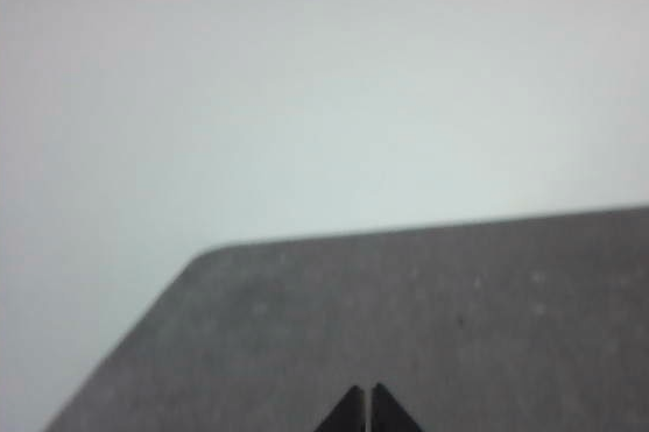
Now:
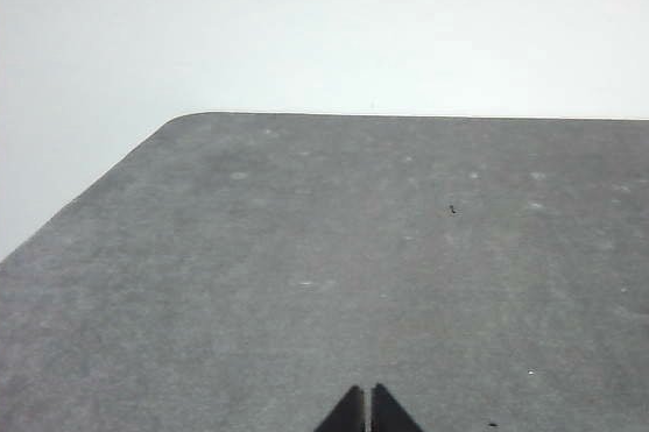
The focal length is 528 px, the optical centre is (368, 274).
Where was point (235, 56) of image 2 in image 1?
[250, 196]
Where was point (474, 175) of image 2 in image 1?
[478, 283]
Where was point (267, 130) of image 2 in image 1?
[283, 259]
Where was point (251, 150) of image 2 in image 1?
[269, 281]
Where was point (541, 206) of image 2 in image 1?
[543, 310]
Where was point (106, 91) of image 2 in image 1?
[137, 239]
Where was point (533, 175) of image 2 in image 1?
[534, 277]
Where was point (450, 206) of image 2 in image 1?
[458, 319]
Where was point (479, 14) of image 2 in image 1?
[464, 135]
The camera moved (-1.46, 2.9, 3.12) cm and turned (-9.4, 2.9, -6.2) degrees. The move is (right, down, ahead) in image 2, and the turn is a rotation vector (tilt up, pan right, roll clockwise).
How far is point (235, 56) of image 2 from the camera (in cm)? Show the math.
Same point in image 1: (250, 196)
Lens distortion: small
Without the rotation = (250, 196) rotated by (9.4, -2.9, 6.2) degrees = (231, 88)
Disparity in y = 88 − 56 = 32 px
Pixels from centre = 88 − 274 = -186 px
Depth = (focal length × move down − pixels from centre × move ahead) ÷ disparity = (528 × 2.9 − (-186) × 3.12) ÷ 32 = (1531.2 − (-580.32)) ÷ 32 = 2111.52 ÷ 32 = 66.0 cm
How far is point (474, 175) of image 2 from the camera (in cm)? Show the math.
Same point in image 1: (478, 283)
Lens distortion: small
Without the rotation = (478, 283) rotated by (9.4, -2.9, 6.2) degrees = (454, 207)
Disparity in y = 207 − 175 = 32 px
Pixels from centre = 207 − 274 = -67 px
Depth = (focal length × move down − pixels from centre × move ahead) ÷ disparity = (528 × 2.9 − (-67) × 3.12) ÷ 32 = (1531.2 − (-209.04)) ÷ 32 = 1740.24 ÷ 32 = 54.4 cm
